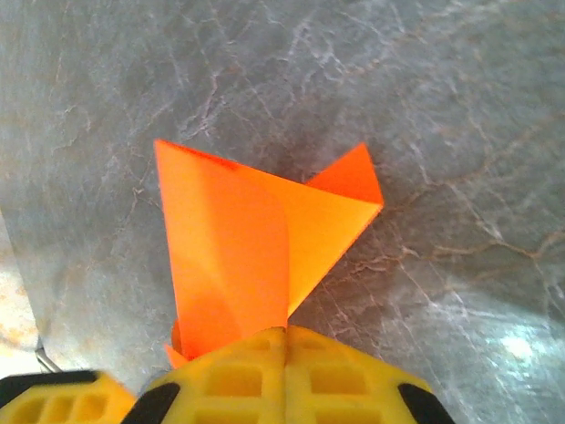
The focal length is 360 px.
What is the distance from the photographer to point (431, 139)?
3.81 inches

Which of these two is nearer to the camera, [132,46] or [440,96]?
[440,96]

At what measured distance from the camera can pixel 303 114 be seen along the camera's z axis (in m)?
0.12

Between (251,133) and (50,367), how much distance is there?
1.990 feet

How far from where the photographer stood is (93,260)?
306 millimetres

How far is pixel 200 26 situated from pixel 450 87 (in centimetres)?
10.5

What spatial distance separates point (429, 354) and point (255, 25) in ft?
0.42

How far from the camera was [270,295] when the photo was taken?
0.12 meters

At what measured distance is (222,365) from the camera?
0.07 m

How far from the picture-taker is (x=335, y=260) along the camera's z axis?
116 mm

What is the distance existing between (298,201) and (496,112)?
0.182ft

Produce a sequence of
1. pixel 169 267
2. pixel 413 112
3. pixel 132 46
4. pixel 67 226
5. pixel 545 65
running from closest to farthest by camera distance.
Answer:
pixel 545 65 → pixel 413 112 → pixel 132 46 → pixel 169 267 → pixel 67 226

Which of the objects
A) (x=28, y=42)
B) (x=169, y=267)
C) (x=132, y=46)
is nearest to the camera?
(x=132, y=46)

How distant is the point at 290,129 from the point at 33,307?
23.01 inches

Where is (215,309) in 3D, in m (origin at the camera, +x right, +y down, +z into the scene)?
(-0.027, 0.039, 0.142)

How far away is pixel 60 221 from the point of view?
13.44 inches

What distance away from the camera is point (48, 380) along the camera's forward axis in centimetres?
15.2

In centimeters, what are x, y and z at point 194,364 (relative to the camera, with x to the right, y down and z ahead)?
(-1.8, 3.0, 7.1)

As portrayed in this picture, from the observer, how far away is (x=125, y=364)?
31.8 centimetres

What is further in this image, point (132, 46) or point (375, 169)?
point (132, 46)

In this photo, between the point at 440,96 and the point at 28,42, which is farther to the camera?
the point at 28,42

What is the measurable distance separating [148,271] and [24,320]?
532 millimetres

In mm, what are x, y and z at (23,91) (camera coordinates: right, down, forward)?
(-235, -109, 323)
